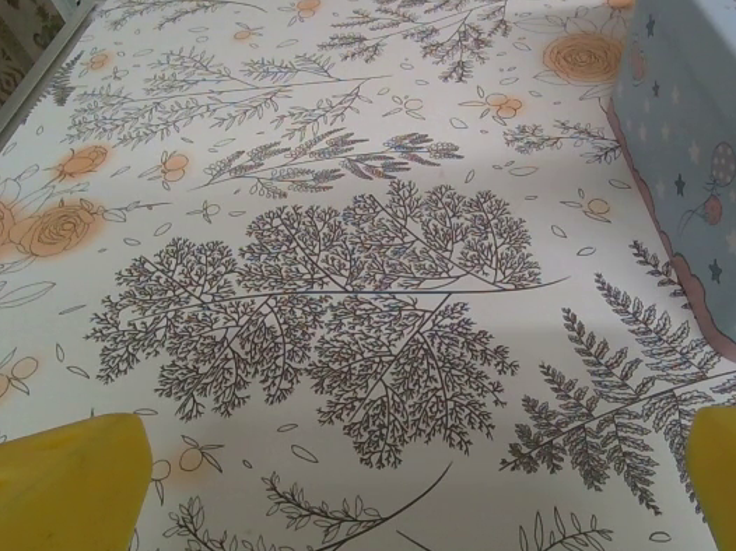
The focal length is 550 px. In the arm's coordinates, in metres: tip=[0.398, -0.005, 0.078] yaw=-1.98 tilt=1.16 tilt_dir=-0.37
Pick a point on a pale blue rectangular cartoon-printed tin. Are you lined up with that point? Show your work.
Pale blue rectangular cartoon-printed tin: pixel (731, 112)
Going straight down, the gripper lands at: (437, 524)
Gap right in the picture ≈ 0.080 m
Gap up in the picture ≈ 0.076 m
Picture right, in the arm's axes = (cos(yaw), sin(yaw)) = (cos(-1.98), sin(-1.98)) = (-0.398, -0.917)
Picture up, in the arm's axes = (-sin(yaw), cos(yaw)) = (0.917, -0.398)
Move = gap right * picture right + gap up * picture up = 0.080 * (-0.398, -0.917) + 0.076 * (0.917, -0.398) = (0.038, -0.104) m
Target = tip + move = (0.398, -0.005) + (0.038, -0.104) = (0.436, -0.109) m
Distance to move = sqrt(0.038^2 + (-0.104)^2) = 0.111 m
Lined up (within 0.02 m)? 0.111 >= 0.02, so no
